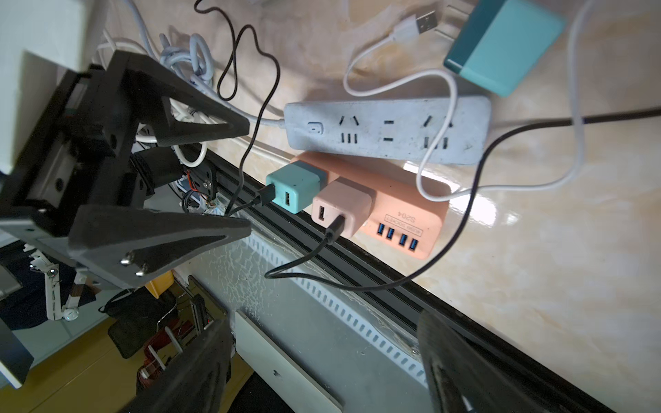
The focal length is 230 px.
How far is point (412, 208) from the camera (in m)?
0.198
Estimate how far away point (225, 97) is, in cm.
31.6
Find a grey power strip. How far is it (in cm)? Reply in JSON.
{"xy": [391, 129], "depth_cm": 18.6}
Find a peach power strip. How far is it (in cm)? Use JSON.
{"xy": [405, 221], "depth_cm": 20.6}
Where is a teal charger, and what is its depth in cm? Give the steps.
Position in the image: (510, 30)
Edge pixels: (466, 21), (537, 61)
Apparent span = sqrt((537 - 466)^2 + (61 - 21)^2) = 81 px
True span ≈ 4.5 cm
Distance = focal length * true span / apparent span = 230 * 4.5 / 81 = 12.8 cm
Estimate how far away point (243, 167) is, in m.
0.353
